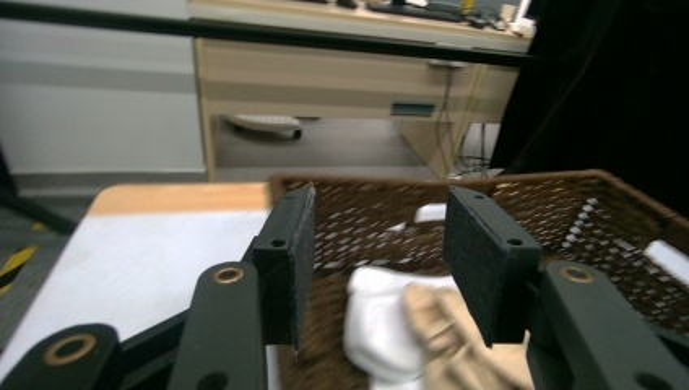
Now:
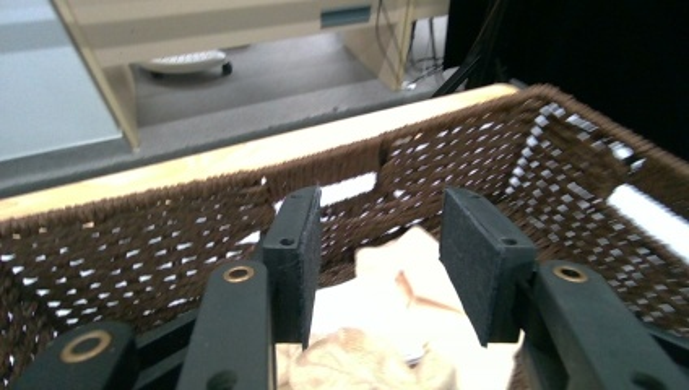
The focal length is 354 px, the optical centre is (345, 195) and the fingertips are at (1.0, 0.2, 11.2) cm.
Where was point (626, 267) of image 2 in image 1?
[659, 303]
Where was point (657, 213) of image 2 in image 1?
[681, 261]
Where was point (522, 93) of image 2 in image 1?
[583, 172]
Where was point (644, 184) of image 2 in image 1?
[672, 239]
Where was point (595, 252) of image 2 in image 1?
[634, 292]
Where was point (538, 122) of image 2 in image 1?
[594, 195]
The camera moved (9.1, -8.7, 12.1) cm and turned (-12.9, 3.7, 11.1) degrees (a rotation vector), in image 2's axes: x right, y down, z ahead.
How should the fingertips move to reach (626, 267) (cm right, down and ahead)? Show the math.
Match in image 1: (659, 303)
Lens distortion: small
Without the rotation = (659, 303) rotated by (12.9, -3.7, -11.1) degrees = (620, 162)
Parallax in y = 162 − 267 = -105 px
Pixels from centre = 162 − 195 = -33 px
Depth = (focal length × move down − pixels from centre × move ahead) ÷ parallax = (354 × (-8.7) − (-33) × 12.1) ÷ (-105) = (-3079.8 − (-399.3)) ÷ (-105) = -2680.5 ÷ (-105) = 25.5 cm
Right of the camera ≈ 20.5 cm
Down from the camera ≈ 5.3 cm
From the fingertips = (right, down, depth) − fingertips = (20.5, 5.3, 25.5) − (1.0, 0.2, 11.2) = (19.5, 5.1, 14.3) cm
Between the fingers? no
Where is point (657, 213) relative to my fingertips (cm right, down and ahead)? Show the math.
Match in image 1: (681, 261)
Lens distortion: small
Without the rotation = (681, 261) rotated by (12.9, -3.7, -11.1) degrees = (640, 119)
Parallax in y = 119 − 213 = -94 px
Pixels from centre = 119 − 195 = -76 px
Depth = (focal length × move down − pixels from centre × move ahead) ÷ parallax = (354 × (-8.7) − (-76) × 12.1) ÷ (-94) = (-3079.8 − (-919.6)) ÷ (-94) = -2160.2 ÷ (-94) = 23.0 cm
Right of the camera ≈ 20.5 cm
Down from the camera ≈ 1.2 cm
From the fingertips = (right, down, depth) − fingertips = (20.5, 1.2, 23.0) − (1.0, 0.2, 11.2) = (19.5, 1.0, 11.8) cm
Between the fingers? no
